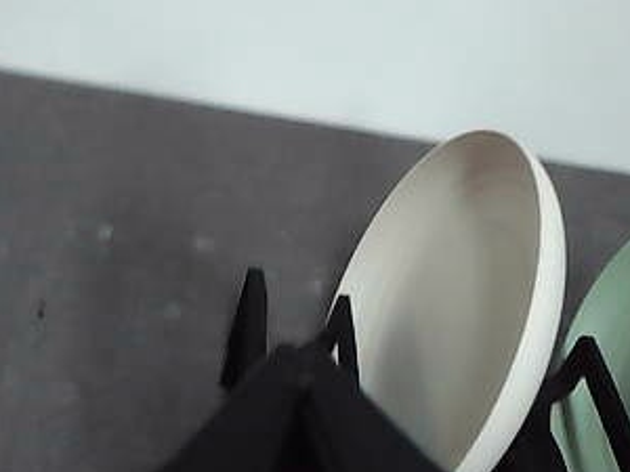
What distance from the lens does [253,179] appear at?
28.17 inches

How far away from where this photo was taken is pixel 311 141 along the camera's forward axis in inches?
30.83

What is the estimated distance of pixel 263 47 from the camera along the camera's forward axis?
769 mm

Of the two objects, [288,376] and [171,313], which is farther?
[171,313]

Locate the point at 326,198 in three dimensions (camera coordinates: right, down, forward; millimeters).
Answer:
(9, -29, 720)

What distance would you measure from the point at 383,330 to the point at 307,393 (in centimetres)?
41.4

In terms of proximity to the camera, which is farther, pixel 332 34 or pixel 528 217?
pixel 332 34

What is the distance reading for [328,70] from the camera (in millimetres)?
786

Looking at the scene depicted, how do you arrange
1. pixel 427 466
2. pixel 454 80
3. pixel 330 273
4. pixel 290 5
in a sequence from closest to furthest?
1. pixel 427 466
2. pixel 330 273
3. pixel 290 5
4. pixel 454 80

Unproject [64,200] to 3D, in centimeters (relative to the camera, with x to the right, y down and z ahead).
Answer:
(-17.0, -2.4, 64.1)

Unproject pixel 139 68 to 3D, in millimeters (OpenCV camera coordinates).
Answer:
(-144, -138, 774)

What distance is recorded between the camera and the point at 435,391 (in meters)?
0.464

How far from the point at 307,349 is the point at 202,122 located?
653mm

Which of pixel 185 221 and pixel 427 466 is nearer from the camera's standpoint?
pixel 427 466

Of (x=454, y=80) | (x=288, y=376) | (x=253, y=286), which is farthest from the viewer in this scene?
(x=454, y=80)

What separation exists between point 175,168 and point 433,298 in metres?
0.275

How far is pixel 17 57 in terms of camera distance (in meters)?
0.760

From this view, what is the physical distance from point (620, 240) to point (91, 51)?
0.452 meters

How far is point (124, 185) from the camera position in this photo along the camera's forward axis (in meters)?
0.672

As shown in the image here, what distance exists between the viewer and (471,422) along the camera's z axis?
41.7 centimetres

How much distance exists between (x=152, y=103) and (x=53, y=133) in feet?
0.319

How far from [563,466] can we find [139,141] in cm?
38.5

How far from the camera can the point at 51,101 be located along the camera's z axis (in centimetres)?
73.6
